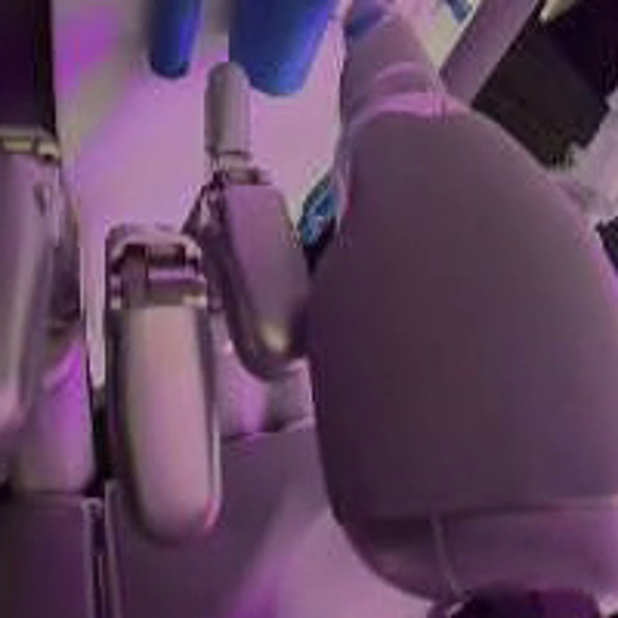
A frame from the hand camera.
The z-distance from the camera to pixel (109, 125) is 5.2 in.
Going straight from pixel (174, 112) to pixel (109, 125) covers 1.2 in.
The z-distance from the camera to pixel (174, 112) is 6.0 in.
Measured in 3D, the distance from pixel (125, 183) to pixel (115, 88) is 1.8 in.
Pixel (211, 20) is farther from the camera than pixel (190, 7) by 1.3 in.
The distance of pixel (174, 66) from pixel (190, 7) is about 0.7 in.
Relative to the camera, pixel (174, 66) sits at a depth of 4.4 in.
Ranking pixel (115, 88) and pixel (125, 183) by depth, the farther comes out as pixel (125, 183).
